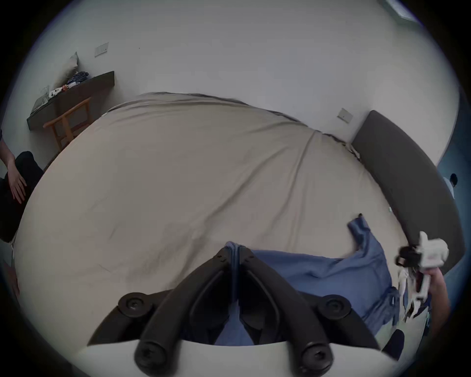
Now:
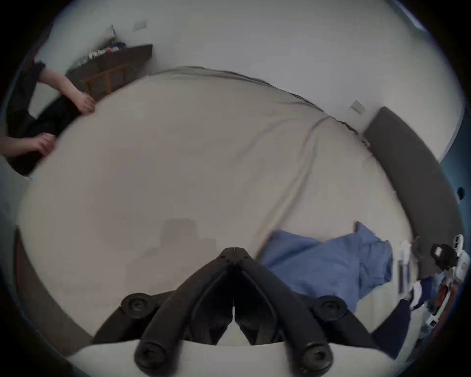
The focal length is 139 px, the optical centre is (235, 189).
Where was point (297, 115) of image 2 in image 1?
[277, 148]
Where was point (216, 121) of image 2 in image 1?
[159, 197]
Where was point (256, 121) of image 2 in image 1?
[218, 180]
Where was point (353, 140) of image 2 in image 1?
[344, 159]
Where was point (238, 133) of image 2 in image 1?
[187, 217]
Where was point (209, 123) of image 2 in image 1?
[149, 202]
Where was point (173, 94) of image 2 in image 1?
[120, 142]
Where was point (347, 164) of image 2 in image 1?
[343, 209]
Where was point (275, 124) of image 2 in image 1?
[246, 178]
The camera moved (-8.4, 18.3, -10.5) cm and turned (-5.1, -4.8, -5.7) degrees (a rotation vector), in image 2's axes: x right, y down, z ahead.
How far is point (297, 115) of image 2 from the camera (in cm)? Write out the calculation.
In image 1: (277, 148)
Lens distortion: too large to triangulate
Estimated depth ≈ 60.9 cm
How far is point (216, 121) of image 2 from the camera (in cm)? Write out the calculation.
In image 1: (159, 197)
Lens distortion: too large to triangulate
Estimated depth ≈ 39.4 cm
